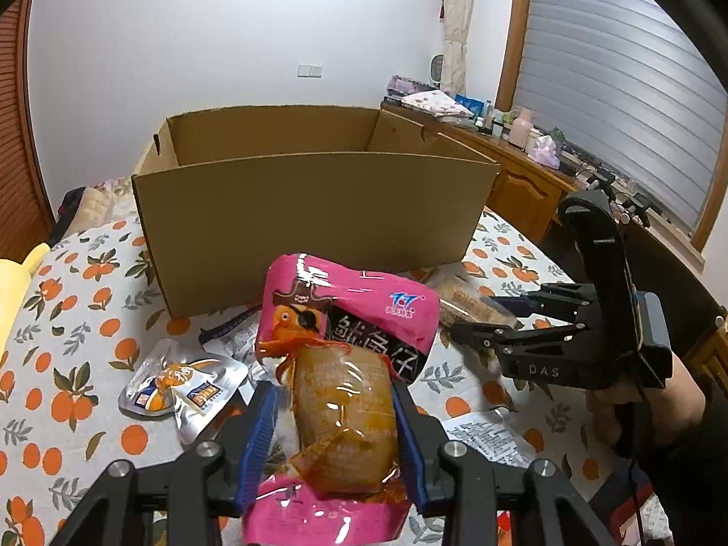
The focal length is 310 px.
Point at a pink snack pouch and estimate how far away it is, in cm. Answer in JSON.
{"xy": [387, 314], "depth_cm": 12.0}
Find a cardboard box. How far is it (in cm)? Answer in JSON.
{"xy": [236, 187], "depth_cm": 17.2}
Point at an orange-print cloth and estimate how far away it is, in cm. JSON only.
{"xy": [93, 314], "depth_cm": 21.7}
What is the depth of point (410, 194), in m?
0.23
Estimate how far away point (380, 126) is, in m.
0.39
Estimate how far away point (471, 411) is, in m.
0.20
